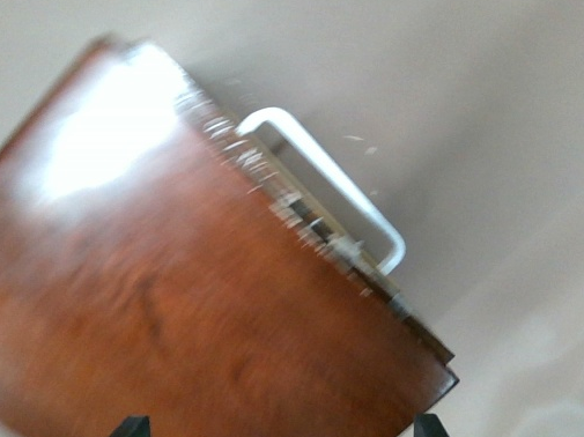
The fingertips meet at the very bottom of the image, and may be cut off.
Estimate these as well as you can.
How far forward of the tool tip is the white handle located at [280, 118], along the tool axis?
33.5 cm.
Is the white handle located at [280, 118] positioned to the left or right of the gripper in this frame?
Left.
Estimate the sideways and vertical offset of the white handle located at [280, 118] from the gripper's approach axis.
Left: 2.4 cm / up: 18.2 cm.
